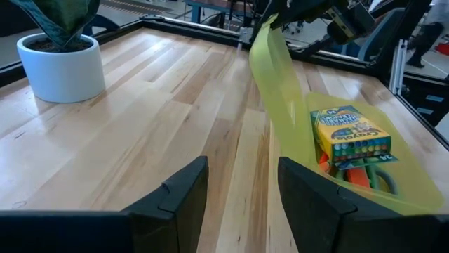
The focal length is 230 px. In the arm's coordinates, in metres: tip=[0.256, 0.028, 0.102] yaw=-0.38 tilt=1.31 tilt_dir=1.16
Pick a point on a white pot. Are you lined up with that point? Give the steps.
White pot: at (64, 74)
Where the gripper would land, going straight down: below the image
Error right in the image ≈ -0.222 m
Error up in the image ≈ 0.212 m
Image right, in the arm's axes = (cos(yaw), sin(yaw)) = (cos(-0.38), sin(-0.38)) = (0.929, -0.371)
Image up, in the arm's axes = (-sin(yaw), cos(yaw)) = (0.371, 0.929)
Move = error right * image right + error up * image up = -0.222 * (0.929, -0.371) + 0.212 * (0.371, 0.929) = (-0.128, 0.279) m
Target = tip + move = (0.256, 0.028) + (-0.128, 0.279) = (0.128, 0.307) m
Length of the move = sqrt((-0.128)^2 + 0.279^2) = 0.307 m
Lined up (within 0.02 m)? 0.307 >= 0.02, so no
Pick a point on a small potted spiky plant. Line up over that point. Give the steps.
Small potted spiky plant: at (58, 52)
Where the gripper would land, going straight down: below the image
Error right in the image ≈ -0.236 m
Error up in the image ≈ 0.230 m
Image right, in the arm's axes = (cos(yaw), sin(yaw)) = (cos(-0.38), sin(-0.38)) = (0.929, -0.371)
Image up, in the arm's axes = (-sin(yaw), cos(yaw)) = (0.371, 0.929)
Move = error right * image right + error up * image up = -0.236 * (0.929, -0.371) + 0.230 * (0.371, 0.929) = (-0.134, 0.301) m
Target = tip + move = (0.256, 0.028) + (-0.134, 0.301) = (0.122, 0.329) m
Length of the move = sqrt((-0.134)^2 + 0.301^2) = 0.329 m
Already lined up (within 0.02 m)? 0.329 >= 0.02, so no
